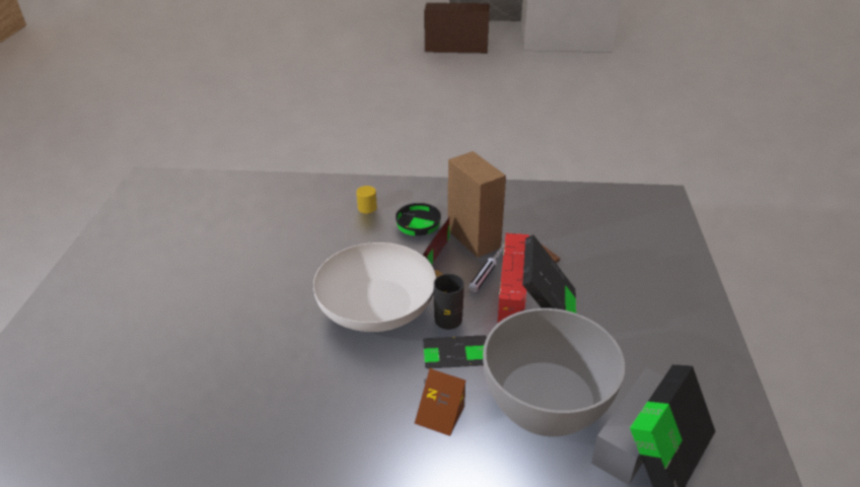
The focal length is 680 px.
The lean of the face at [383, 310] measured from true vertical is 90 deg.
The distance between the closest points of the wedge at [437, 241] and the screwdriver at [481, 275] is 2.9 inches.
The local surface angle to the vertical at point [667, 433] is 30 deg.
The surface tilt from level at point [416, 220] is 0 deg.
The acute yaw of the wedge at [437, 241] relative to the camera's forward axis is 24 deg.
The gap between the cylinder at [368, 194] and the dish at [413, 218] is 1.7 inches.
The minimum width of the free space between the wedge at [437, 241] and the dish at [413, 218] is 0.4 inches.
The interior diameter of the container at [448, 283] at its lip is 1.5 inches.
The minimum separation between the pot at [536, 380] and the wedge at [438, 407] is 0.9 inches.
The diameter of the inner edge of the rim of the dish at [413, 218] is 2.7 inches.
